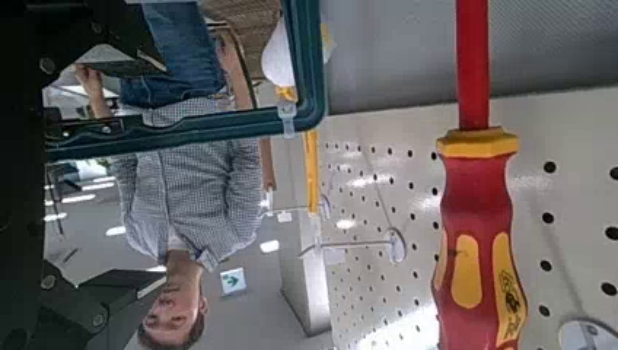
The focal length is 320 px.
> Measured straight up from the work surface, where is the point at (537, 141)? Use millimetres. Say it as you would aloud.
twenty-seven millimetres
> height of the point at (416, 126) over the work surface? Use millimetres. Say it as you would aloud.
twenty-eight millimetres
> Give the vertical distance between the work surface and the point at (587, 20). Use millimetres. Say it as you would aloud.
zero millimetres
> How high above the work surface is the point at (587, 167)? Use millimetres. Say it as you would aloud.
twenty-seven millimetres
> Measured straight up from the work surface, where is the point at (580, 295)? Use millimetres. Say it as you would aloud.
twenty-seven millimetres
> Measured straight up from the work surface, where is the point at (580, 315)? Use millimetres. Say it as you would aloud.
twenty-seven millimetres
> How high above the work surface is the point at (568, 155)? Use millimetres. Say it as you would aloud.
twenty-seven millimetres
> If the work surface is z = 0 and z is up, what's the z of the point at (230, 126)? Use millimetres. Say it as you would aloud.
one hundred eighty-nine millimetres
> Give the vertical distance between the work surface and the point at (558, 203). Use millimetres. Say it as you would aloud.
twenty-seven millimetres
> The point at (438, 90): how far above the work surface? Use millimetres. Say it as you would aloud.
zero millimetres
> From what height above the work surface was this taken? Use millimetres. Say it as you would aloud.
two hundred seven millimetres
